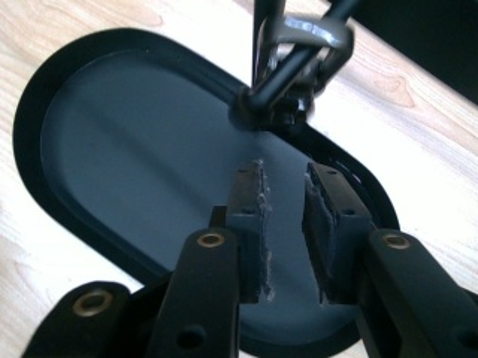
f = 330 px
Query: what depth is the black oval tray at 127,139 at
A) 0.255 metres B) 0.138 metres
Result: A) 0.255 metres
